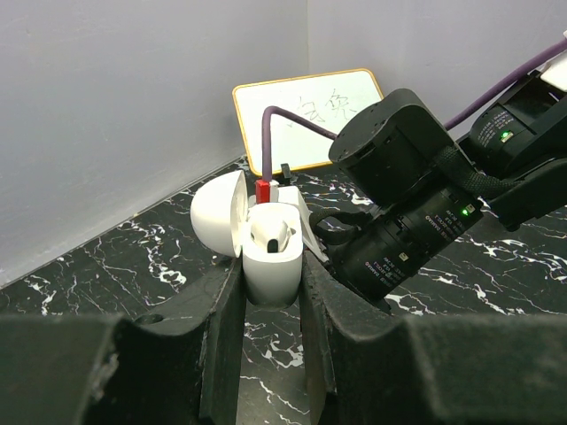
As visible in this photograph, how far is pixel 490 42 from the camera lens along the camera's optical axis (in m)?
0.588

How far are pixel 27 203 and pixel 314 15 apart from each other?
2.280 feet

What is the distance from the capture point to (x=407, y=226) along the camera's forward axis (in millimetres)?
255

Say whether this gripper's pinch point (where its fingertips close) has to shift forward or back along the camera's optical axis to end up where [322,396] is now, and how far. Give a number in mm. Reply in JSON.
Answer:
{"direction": "back", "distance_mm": 80}

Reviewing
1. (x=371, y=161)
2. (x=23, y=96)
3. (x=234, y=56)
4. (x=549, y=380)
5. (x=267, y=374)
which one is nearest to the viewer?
(x=549, y=380)

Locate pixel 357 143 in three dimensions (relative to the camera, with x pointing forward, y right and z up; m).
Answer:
(0.232, 0.054, 0.047)

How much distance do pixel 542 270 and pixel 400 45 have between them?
497 millimetres

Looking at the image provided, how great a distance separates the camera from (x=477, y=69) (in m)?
0.619

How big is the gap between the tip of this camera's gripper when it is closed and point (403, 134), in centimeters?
13.2

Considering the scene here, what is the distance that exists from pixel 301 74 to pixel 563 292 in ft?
2.277

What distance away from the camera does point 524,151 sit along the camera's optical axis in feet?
0.687

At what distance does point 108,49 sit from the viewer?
0.519 metres

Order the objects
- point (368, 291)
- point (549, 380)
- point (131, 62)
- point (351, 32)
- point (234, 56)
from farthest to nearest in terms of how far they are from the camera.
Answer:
point (351, 32) → point (234, 56) → point (131, 62) → point (368, 291) → point (549, 380)

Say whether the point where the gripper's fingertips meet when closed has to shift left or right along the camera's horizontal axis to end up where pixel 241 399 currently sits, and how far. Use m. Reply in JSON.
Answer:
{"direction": "left", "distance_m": 0.031}

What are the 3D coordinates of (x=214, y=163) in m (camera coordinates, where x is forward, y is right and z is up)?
(0.730, -0.131, 0.108)

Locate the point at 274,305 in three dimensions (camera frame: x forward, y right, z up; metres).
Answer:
(0.122, -0.001, -0.032)

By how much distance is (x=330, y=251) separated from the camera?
0.916 feet

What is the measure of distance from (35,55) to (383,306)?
526mm

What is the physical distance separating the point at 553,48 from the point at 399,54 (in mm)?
524

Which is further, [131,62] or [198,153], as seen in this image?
[198,153]

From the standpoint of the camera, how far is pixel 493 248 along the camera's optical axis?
454 millimetres

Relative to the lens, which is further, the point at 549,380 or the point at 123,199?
the point at 123,199

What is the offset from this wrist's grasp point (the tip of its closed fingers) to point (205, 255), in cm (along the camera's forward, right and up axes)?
(34.5, -9.9, -3.9)

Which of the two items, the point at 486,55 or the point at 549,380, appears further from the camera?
the point at 486,55

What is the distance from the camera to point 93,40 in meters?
0.499

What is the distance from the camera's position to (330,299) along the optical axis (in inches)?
3.53

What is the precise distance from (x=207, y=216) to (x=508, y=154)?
0.202 m
